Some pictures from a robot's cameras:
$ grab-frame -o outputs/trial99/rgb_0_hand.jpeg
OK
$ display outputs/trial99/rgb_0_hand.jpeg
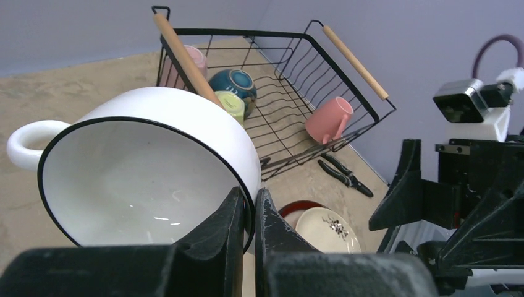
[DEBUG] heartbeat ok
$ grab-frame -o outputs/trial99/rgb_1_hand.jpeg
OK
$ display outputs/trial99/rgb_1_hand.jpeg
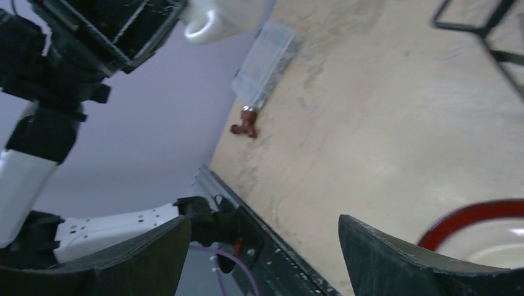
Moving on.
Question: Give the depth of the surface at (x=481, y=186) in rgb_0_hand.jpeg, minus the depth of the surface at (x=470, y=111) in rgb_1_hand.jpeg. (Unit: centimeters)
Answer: -7.3 cm

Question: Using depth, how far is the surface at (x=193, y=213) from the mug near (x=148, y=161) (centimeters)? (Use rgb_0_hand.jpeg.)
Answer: approximately 4.2 cm

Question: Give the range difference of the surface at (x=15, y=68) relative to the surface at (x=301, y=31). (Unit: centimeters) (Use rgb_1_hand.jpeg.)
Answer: approximately -37.2 cm

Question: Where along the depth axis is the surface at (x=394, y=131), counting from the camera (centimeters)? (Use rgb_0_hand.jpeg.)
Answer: approximately 75.8 cm

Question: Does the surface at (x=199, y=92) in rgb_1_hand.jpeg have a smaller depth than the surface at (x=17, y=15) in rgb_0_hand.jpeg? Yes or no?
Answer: no

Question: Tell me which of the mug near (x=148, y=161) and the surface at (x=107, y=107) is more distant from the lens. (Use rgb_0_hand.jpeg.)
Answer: the mug near (x=148, y=161)

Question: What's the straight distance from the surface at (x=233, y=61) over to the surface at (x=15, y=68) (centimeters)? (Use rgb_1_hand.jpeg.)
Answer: approximately 56.5 cm

